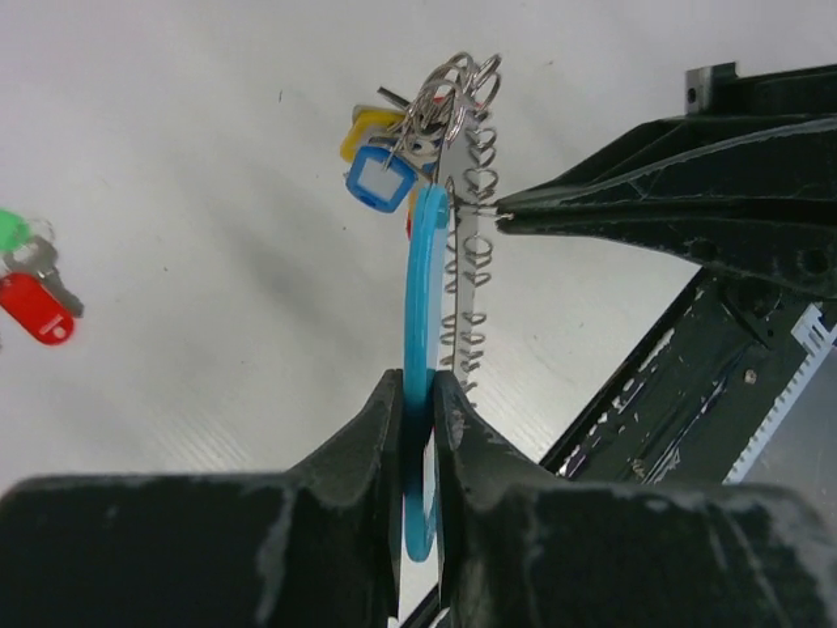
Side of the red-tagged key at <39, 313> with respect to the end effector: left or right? left
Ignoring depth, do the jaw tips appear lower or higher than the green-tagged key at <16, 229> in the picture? lower
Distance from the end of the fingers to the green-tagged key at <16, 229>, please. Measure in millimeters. 276 mm
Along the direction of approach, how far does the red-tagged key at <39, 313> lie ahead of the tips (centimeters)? 10.4 cm
